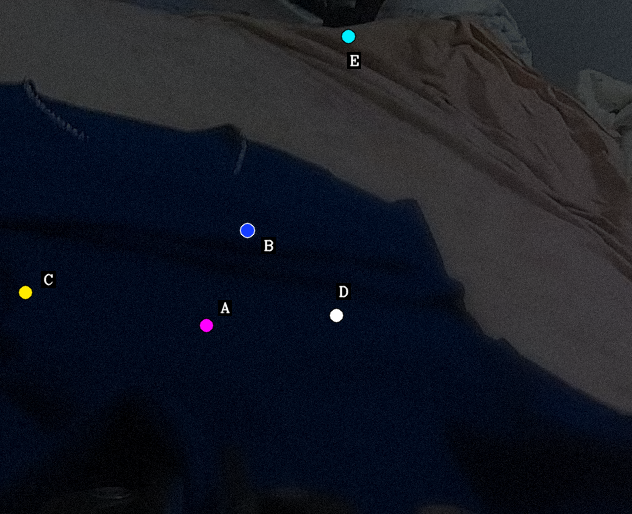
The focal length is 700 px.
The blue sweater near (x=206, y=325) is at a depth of 36 cm.
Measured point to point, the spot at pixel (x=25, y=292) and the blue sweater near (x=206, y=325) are 10 cm apart.
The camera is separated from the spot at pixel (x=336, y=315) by 42 cm.
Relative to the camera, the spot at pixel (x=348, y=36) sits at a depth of 108 cm.
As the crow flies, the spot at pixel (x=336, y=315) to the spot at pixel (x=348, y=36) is 76 cm.
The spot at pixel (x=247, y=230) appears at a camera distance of 45 cm.
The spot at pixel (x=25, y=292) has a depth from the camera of 30 cm.
